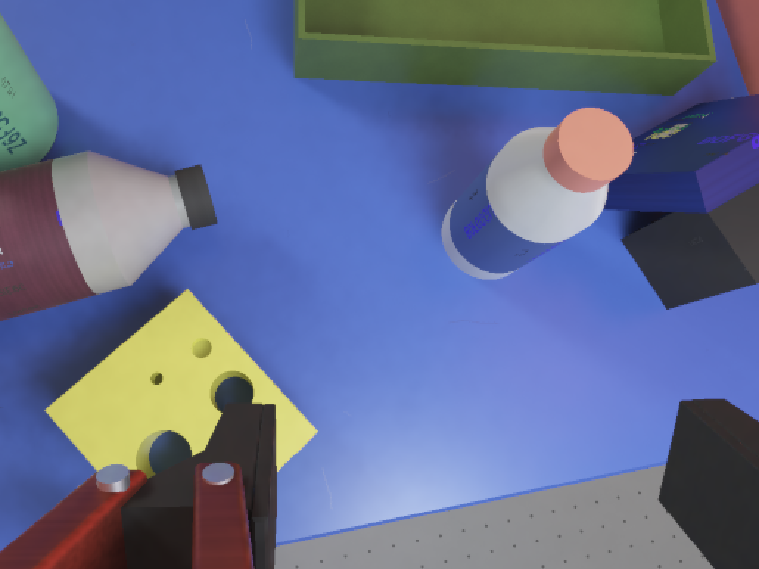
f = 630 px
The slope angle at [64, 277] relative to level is 58°.
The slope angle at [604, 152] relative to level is 0°.
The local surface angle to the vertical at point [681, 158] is 23°.
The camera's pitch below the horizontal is 73°.
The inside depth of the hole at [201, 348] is 0.7 cm.
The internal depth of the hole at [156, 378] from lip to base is 1.1 cm.
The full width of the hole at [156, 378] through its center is 0.6 cm.
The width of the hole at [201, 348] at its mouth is 0.9 cm.
